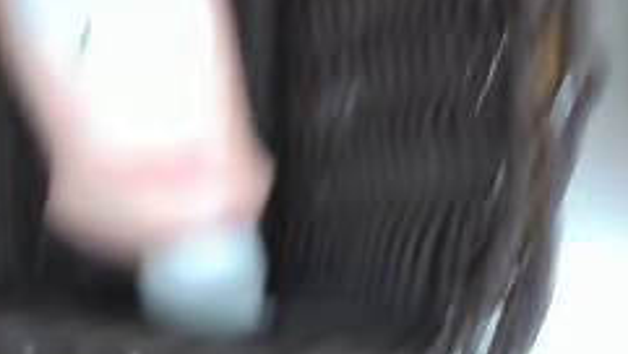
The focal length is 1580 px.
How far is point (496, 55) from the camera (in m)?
0.325
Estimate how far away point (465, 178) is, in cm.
32.7
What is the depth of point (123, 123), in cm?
35.0
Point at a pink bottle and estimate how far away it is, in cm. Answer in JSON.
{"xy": [115, 48], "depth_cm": 35.0}
